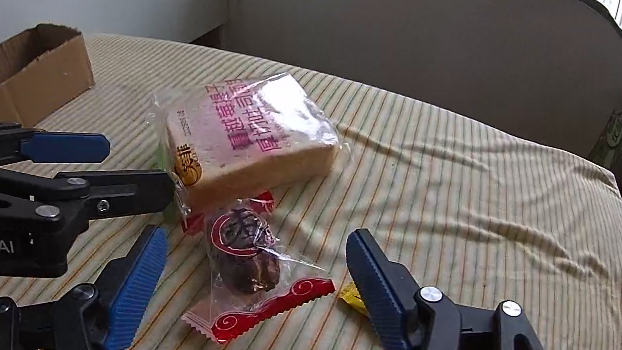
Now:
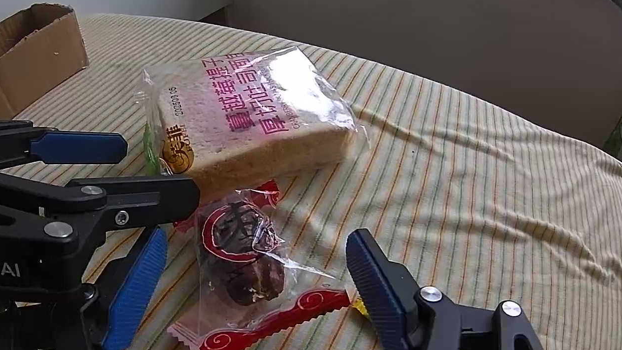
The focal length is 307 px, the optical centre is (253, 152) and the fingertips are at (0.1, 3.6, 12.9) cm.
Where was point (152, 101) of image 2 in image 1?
[162, 122]
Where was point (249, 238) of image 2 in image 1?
[250, 237]
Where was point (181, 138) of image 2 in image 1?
[190, 155]
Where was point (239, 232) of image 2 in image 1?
[242, 233]
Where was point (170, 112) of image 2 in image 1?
[179, 132]
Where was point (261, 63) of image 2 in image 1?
[257, 88]
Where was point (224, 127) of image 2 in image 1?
[226, 145]
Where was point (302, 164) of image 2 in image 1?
[294, 176]
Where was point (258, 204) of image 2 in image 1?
[256, 210]
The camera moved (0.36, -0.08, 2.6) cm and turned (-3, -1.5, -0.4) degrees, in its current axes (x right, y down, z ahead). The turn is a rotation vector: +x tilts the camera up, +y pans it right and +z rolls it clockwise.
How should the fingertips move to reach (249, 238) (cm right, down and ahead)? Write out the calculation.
Match in image 1: (250, 237)
Lens distortion: small
Without the rotation = (250, 237) rotated by (3, 1.5, 0.4) degrees = (257, 220)
Parallax in y = 220 − 238 = -18 px
Pixels from centre = 220 − 152 = 68 px
Depth = (focal length × move down − pixels from centre × move ahead) / parallax = (307 × (-0.08) − 68 × 2.6) / (-18) = (-24.56 − 176.8) / (-18) = -201.36 / (-18) = 11.2 cm
Right of the camera = (x − centre x) × depth / focal length = (249 − 253) × 11.2 / 307 = -0.1 cm
Down from the camera = (y − centre y) × depth / focal length = (238 − 152) × 11.2 / 307 = 3.1 cm
Offset = (right, down, depth) − fingertips = (-0.1, 3.1, 11.2) − (0.1, 3.6, 12.9) = (-0.2, -0.5, -1.7) cm
Between the fingers? yes
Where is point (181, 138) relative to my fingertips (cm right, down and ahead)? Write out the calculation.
Match in image 1: (190, 155)
Lens distortion: small
Without the rotation = (190, 155) rotated by (3, 1.5, 0.4) degrees = (198, 139)
Parallax in x = 198 − 181 = 17 px
Pixels from centre = 198 − 253 = -55 px
Depth = (focal length × move right − pixels from centre × move ahead) / parallax = (307 × 0.36 − (-55) × 2.6) / 17 = (110.52 − (-143)) / 17 = 253.52 / 17 = 14.9 cm
Right of the camera = (x − centre x) × depth / focal length = (181 − 253) × 14.9 / 307 = -3.5 cm
Down from the camera = (y − centre y) × depth / focal length = (138 − 152) × 14.9 / 307 = -0.7 cm
Offset = (right, down, depth) − fingertips = (-3.5, -0.7, 14.9) − (0.1, 3.6, 12.9) = (-3.6, -4.3, 2.0) cm
Between the fingers? no
